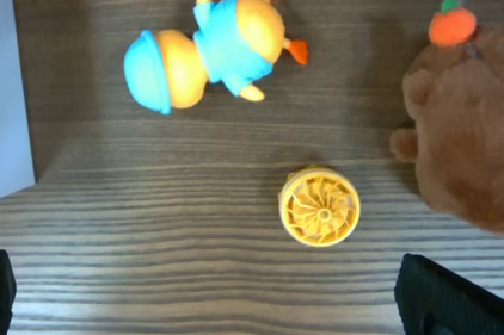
Q: Is the Euclidean distance from the gripper fingertips to the brown plush at pixel (x=499, y=142) greater than 400 mm? Write 1 for yes and 0 for no.
A: 0
Q: What direction should the gripper shift laterally to get farther from the blue-and-orange duck toy at pixel (x=231, y=53)?
A: Left.
Q: Based on the image, should the gripper go left or right to approach the yellow disc at pixel (x=319, y=194)?
A: Right.
Q: Which vertical image direction gets the gripper out of the way of the blue-and-orange duck toy at pixel (x=231, y=53)?
A: Down.
Q: Toward the yellow disc at pixel (x=319, y=194), does the blue-and-orange duck toy at pixel (x=231, y=53) need to move up or down in the image?
A: Down.
